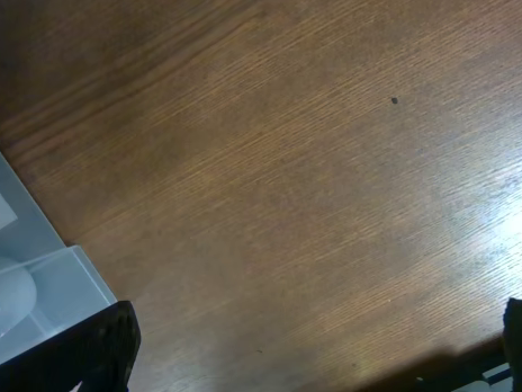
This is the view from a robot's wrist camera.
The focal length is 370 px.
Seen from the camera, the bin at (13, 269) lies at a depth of 11.7 inches.
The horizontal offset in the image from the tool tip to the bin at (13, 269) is 9.8 inches to the left.
